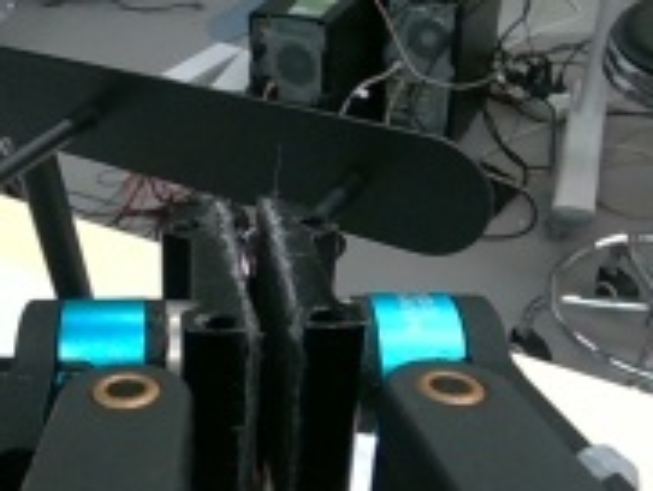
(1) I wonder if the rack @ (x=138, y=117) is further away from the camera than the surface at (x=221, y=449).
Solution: Yep
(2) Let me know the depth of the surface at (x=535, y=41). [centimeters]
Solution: Roughly 207.7 cm
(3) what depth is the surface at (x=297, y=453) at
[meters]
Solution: Roughly 0.091 m
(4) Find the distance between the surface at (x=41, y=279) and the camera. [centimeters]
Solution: Roughly 42.0 cm
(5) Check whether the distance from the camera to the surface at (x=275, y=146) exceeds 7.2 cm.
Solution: Yep
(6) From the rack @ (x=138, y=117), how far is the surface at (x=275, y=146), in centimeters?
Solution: Roughly 3.4 cm
